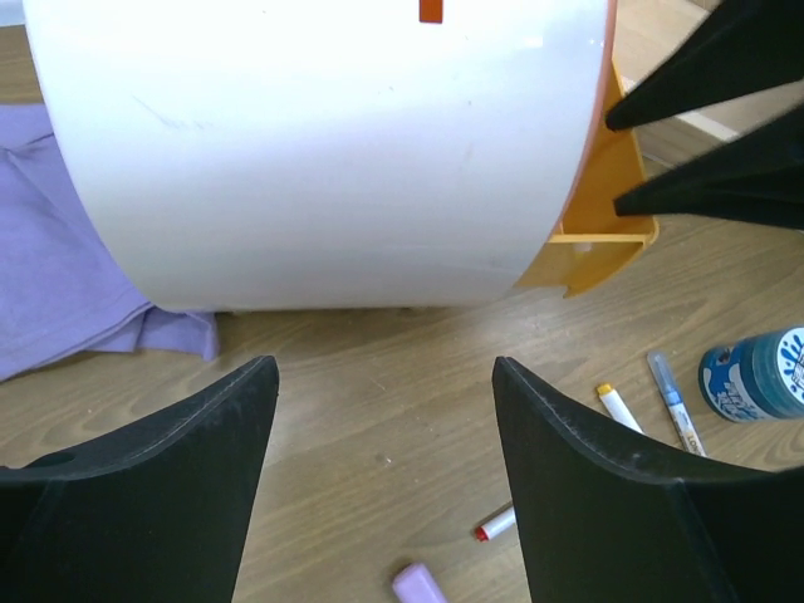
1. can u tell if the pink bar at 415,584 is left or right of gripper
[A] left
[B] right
B
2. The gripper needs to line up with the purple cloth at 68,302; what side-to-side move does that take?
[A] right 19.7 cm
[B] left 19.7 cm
B
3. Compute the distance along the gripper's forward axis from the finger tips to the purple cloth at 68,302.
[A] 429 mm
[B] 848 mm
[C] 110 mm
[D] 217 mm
C
